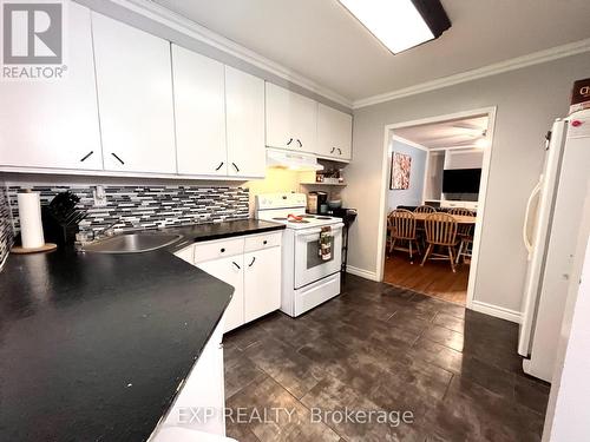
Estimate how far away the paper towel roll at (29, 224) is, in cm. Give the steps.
Edge pixels: (28, 192), (33, 249)
Real size ≈ 28.9 cm
Size in pixels = √((33 − 28)² + (249 − 192)²) = 57 px
Focal length ≈ 240 px
Distance = focal length × real size / size in pixels = 240 × 28.9 / 57 = 121.7 cm
